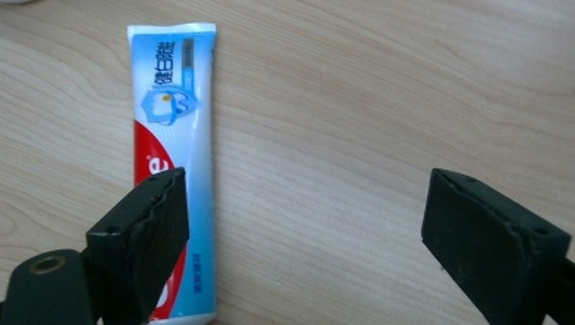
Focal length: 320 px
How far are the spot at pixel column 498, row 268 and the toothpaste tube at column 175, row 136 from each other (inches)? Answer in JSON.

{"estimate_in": 6.0}

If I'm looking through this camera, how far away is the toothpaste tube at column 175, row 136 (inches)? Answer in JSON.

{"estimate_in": 6.8}

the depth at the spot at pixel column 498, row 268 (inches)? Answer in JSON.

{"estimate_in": 2.7}

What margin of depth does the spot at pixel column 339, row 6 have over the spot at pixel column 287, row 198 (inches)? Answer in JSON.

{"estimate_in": 2.0}

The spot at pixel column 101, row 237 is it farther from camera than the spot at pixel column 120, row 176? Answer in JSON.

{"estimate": false}

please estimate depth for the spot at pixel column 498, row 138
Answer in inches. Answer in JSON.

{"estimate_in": 8.3}

